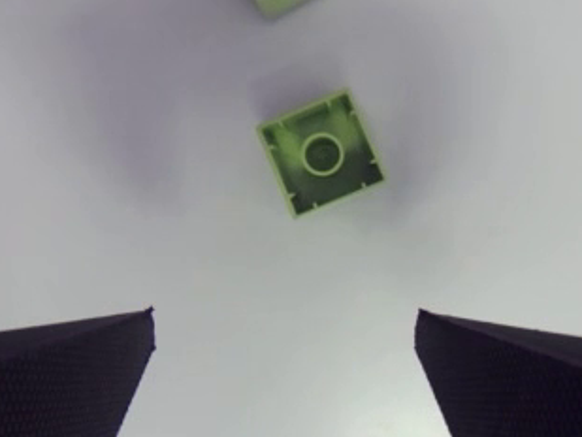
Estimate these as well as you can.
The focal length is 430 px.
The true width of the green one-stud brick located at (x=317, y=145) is 31 millimetres.
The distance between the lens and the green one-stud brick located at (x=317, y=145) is 135 millimetres.
